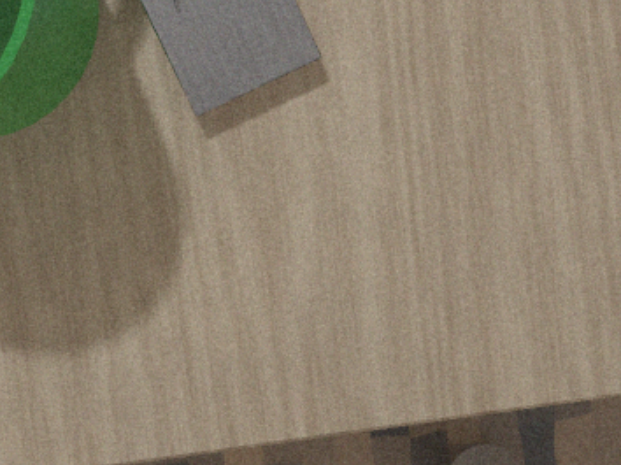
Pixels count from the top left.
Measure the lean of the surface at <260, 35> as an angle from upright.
approx. 90 degrees
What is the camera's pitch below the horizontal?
approx. 81 degrees
